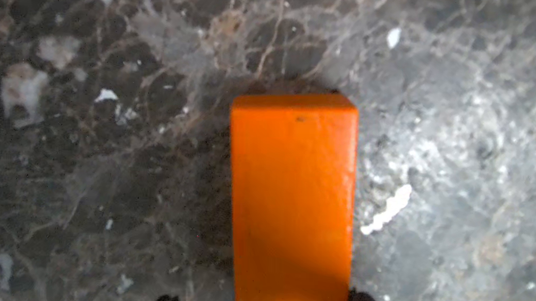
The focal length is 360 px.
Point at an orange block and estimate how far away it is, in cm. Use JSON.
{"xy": [293, 134], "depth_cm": 8.0}
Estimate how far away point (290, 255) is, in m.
0.086
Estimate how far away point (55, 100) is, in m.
0.096
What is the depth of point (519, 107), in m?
0.091
